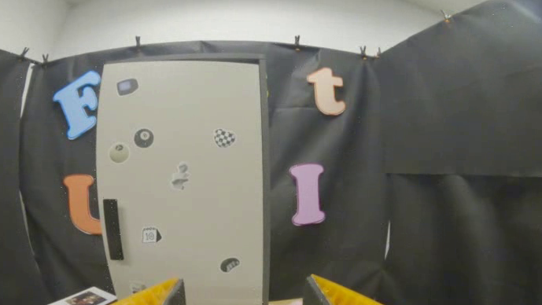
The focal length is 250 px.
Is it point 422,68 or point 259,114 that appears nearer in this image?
point 259,114

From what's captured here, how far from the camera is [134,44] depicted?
1.06 m

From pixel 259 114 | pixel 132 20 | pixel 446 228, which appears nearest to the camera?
pixel 259 114

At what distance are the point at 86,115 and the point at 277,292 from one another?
1.31m

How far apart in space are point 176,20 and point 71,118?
793 millimetres

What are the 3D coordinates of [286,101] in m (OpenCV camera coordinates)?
(0.076, -0.273, 1.146)

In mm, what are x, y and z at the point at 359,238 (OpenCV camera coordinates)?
(433, 452, 1091)

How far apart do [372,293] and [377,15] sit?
193.2cm

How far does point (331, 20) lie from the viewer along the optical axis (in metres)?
1.27

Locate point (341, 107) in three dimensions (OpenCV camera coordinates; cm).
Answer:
(33.8, -25.3, 117.0)

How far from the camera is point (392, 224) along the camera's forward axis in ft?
3.60

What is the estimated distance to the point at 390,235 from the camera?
3.588 ft

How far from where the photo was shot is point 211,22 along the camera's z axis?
3.782 ft

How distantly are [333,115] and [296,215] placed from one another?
55.6 cm

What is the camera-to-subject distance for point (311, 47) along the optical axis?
3.943ft

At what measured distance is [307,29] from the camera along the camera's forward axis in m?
1.23

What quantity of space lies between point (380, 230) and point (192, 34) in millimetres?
1455

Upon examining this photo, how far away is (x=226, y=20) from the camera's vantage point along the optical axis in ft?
3.83

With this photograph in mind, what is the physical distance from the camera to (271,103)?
1.14 metres

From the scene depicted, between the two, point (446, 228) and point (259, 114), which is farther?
point (446, 228)

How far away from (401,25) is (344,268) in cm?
177.7

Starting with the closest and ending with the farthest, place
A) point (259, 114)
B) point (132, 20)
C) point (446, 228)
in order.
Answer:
point (259, 114), point (446, 228), point (132, 20)
